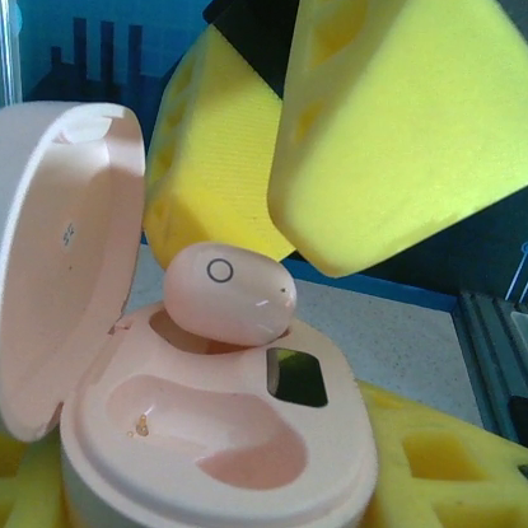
How far apart are the rounded pink plastic charging case at (180, 443) and the small glossy pale-pink earbud at (228, 294) in real space, point to point?
0.02 m.
If you measured the small glossy pale-pink earbud with a tape, what would you get along its longest side?
0.02 m.
